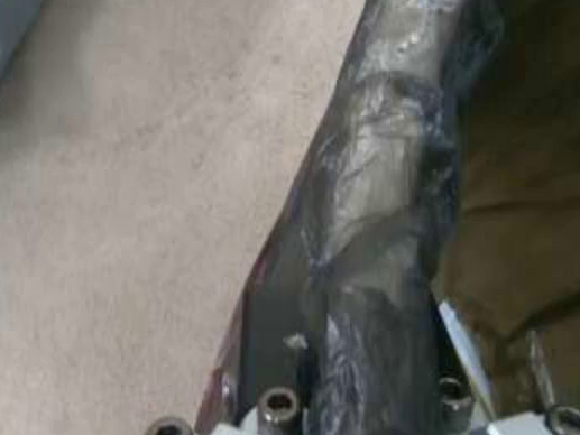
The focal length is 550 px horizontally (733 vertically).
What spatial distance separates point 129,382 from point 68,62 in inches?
12.51

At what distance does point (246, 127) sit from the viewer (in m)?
0.61

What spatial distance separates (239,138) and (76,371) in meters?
0.25

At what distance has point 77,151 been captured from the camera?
58.9 centimetres

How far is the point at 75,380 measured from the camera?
0.48m

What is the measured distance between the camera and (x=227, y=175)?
0.58 meters

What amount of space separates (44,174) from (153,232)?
134 millimetres

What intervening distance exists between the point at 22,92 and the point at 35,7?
85 mm

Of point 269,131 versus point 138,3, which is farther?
point 138,3

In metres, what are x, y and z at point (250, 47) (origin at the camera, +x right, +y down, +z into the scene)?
(-0.047, -0.147, 0.656)

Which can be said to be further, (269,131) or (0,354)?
(269,131)

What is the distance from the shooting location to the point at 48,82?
2.071ft

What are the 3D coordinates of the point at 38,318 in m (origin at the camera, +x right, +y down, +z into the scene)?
(-0.238, 0.072, 0.505)

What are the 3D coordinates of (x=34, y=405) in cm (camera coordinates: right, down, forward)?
(-22.7, 12.5, 47.0)

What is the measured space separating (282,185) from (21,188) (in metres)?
0.27

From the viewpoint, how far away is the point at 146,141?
597mm

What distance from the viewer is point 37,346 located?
0.49 metres

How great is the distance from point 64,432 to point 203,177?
23.2cm

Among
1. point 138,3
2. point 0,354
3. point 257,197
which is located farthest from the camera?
point 138,3

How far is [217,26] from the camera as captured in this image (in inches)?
26.46

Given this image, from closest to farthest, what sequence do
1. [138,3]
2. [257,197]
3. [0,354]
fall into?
1. [0,354]
2. [257,197]
3. [138,3]

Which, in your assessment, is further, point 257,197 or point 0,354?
point 257,197

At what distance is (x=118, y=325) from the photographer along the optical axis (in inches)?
19.89
